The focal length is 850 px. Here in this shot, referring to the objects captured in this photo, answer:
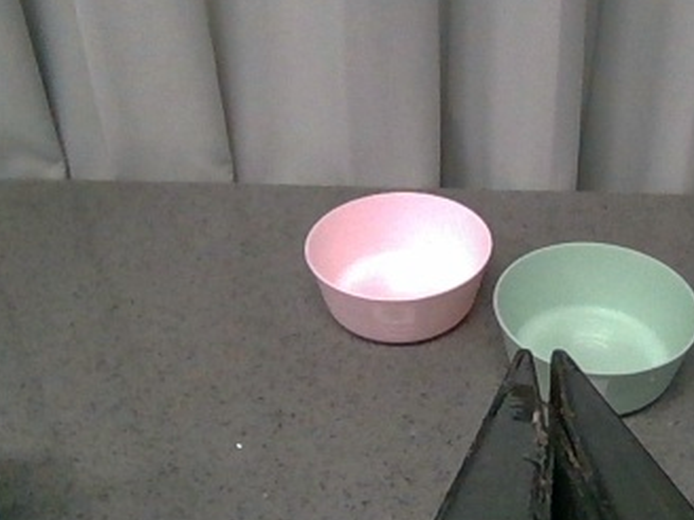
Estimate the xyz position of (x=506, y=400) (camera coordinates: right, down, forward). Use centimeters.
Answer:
(1.7, 1.5, 8.9)

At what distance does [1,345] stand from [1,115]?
224 mm

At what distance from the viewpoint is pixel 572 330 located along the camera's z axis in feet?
1.726

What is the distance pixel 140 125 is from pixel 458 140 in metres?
0.256

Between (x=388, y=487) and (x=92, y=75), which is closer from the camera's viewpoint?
(x=388, y=487)

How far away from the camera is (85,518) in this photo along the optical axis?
17.61 inches

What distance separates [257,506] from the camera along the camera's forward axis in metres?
0.443

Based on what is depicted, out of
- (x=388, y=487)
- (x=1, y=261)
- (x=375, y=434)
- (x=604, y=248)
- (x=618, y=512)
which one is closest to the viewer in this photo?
(x=618, y=512)

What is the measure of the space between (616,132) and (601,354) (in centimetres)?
23.8

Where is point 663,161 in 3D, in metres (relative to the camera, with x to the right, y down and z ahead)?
(0.261, -0.081, 0.667)

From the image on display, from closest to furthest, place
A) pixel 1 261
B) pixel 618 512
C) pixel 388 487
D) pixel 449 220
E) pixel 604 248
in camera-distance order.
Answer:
pixel 618 512
pixel 388 487
pixel 604 248
pixel 449 220
pixel 1 261

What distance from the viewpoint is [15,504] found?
0.460 meters

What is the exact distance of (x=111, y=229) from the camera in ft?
2.194

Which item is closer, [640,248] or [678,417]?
[678,417]

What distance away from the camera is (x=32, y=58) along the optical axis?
26.80 inches

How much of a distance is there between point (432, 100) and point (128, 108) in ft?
0.785

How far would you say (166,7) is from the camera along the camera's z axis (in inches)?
24.35

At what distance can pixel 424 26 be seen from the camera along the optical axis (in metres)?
0.619

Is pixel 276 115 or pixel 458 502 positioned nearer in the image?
pixel 458 502

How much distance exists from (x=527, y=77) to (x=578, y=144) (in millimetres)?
79

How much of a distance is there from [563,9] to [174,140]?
12.81 inches

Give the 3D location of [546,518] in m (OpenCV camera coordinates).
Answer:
(0.019, 0.025, 0.081)

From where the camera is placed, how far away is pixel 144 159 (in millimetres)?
710
